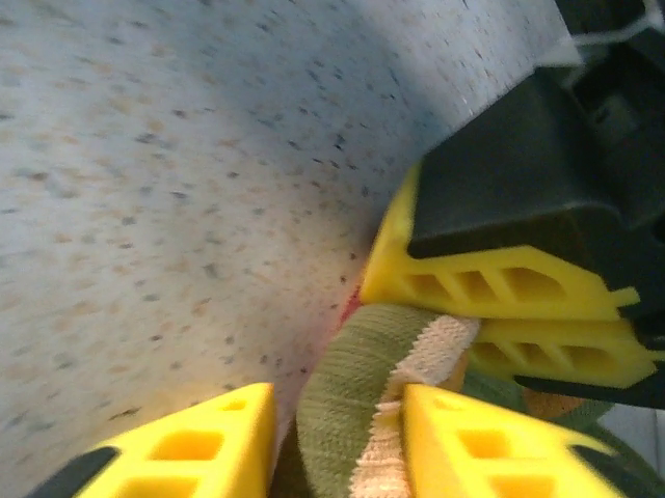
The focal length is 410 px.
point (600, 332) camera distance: 76 millimeters.
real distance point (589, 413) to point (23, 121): 190 millimeters.
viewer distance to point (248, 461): 71 millimeters.
